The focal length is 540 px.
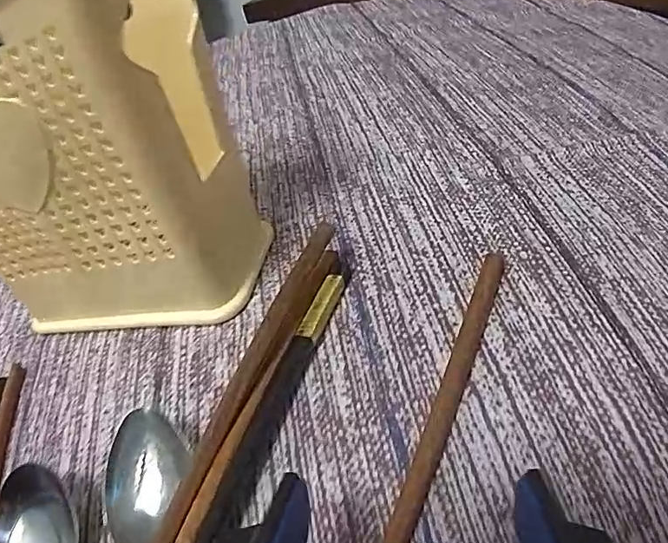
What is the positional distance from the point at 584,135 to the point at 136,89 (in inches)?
8.55

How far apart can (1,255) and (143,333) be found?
82 mm

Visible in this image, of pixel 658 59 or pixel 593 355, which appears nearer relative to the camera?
pixel 593 355

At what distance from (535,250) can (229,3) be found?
88.1 centimetres

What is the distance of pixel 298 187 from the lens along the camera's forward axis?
27.6 cm

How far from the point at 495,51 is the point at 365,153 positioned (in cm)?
16.7

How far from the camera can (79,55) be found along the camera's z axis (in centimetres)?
13.7

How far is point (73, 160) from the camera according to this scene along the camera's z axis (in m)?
0.168

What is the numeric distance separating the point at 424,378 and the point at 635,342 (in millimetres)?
73

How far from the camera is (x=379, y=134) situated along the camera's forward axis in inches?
11.77

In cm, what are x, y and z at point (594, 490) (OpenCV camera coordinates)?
(7.1, 5.9, 12.4)

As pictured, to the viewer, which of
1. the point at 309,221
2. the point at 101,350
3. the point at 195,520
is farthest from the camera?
the point at 309,221

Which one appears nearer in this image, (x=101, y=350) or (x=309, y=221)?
(x=101, y=350)

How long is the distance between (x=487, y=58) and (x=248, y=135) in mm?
179

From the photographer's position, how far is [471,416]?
0.505 feet

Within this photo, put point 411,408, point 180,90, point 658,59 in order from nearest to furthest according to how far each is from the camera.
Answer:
1. point 411,408
2. point 180,90
3. point 658,59

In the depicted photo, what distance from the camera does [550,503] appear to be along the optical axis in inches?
3.46

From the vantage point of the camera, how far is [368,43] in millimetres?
436

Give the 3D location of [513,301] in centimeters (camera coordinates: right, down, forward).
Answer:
(6.4, 1.0, 18.3)

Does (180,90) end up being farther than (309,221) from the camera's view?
No

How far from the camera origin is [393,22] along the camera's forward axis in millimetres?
477

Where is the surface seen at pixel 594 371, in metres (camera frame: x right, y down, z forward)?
(0.082, 0.030, 0.152)

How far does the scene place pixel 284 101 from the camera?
0.375m
